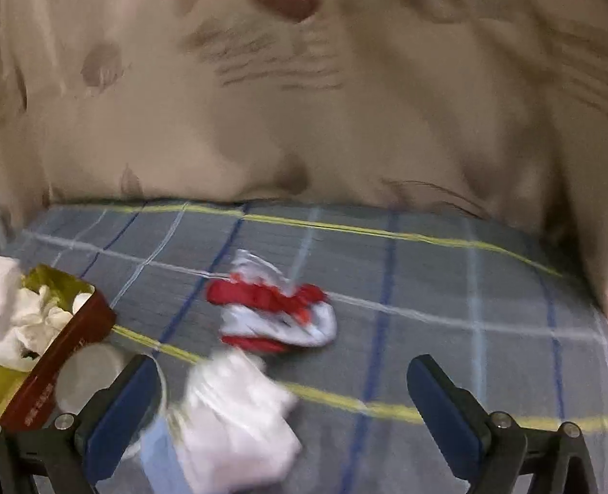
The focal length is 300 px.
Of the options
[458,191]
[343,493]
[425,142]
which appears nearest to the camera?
[343,493]

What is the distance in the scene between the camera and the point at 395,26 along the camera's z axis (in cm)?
24.6

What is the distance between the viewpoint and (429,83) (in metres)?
0.282

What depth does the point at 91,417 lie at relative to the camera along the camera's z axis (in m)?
0.055

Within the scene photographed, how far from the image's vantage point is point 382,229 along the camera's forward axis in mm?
370

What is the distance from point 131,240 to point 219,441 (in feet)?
1.201

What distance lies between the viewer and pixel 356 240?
36.5 centimetres

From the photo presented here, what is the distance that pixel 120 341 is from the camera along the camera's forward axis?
265 millimetres

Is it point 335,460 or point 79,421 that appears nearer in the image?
point 79,421

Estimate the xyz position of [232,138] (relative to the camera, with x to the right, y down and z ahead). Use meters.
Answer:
(-0.093, -0.145, 0.367)

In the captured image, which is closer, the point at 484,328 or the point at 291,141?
the point at 484,328

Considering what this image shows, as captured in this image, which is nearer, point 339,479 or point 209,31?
point 339,479

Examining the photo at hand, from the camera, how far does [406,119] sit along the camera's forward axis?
0.326 meters

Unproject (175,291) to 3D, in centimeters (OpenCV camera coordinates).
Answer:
(-15.0, 5.1, 32.2)

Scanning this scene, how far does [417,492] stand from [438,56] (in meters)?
0.403

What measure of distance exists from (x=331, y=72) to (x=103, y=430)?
0.316 meters

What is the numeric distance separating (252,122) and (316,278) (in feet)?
0.670

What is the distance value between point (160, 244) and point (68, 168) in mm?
316

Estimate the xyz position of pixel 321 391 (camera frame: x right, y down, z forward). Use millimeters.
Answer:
(16, 117, 222)

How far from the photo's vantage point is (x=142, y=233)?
41.7 centimetres

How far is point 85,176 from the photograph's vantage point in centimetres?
45.5

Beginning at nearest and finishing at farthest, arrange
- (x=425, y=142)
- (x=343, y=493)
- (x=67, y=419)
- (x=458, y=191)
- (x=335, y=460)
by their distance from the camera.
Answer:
(x=67, y=419)
(x=343, y=493)
(x=335, y=460)
(x=425, y=142)
(x=458, y=191)

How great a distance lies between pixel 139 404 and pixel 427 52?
14.72 inches
